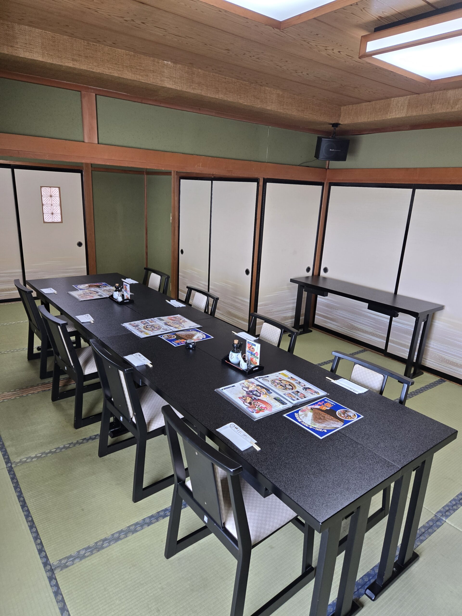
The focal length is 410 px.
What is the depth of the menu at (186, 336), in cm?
271.6
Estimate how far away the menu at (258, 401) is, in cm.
192.1
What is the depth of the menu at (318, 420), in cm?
181.6
